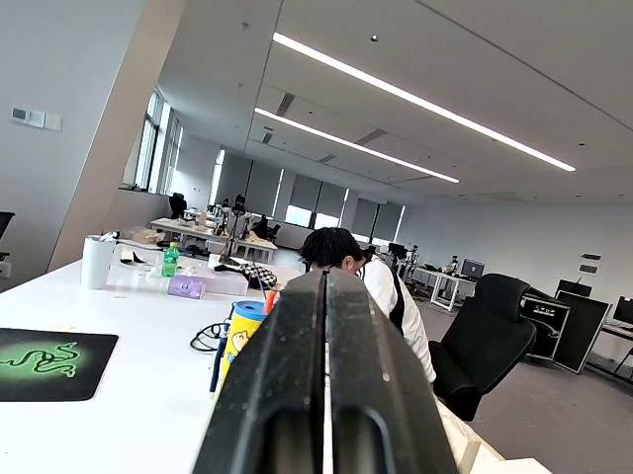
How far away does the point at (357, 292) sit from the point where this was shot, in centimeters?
About 8.1 centimeters.

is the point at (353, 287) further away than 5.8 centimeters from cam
yes

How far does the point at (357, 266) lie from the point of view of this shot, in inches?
Roughly 47.6 inches from the viewpoint.

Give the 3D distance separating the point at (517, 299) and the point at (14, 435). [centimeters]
My estimate is 142.4 centimeters.

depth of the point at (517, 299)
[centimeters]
Around 117.7 centimeters.

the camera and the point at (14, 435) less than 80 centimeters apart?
yes

